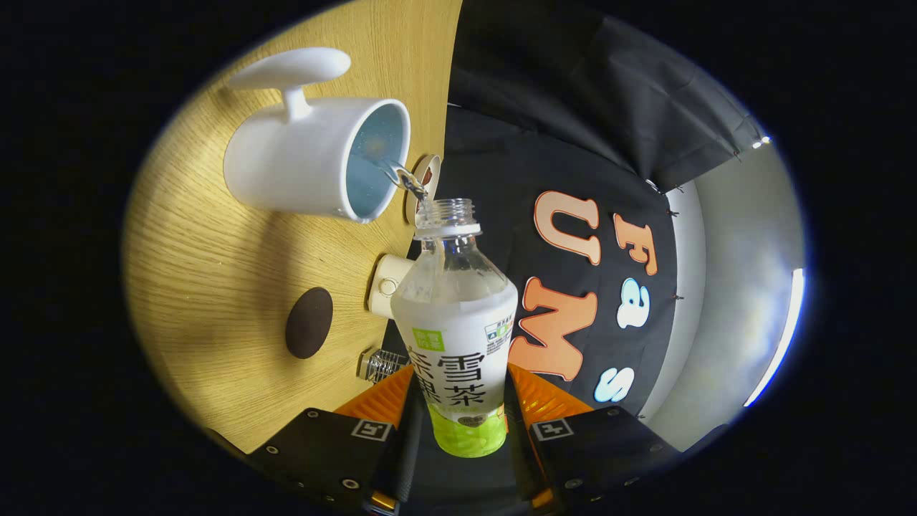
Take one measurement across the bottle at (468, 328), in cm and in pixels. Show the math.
Real size ~ 4.9 cm
Edge pixels: (395, 322), (511, 332)
Apparent size = sqrt((511 - 395)**2 + (332 - 322)**2) = 116 px
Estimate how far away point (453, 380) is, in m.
0.096
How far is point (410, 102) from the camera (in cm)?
27.0
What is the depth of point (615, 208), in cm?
85.0
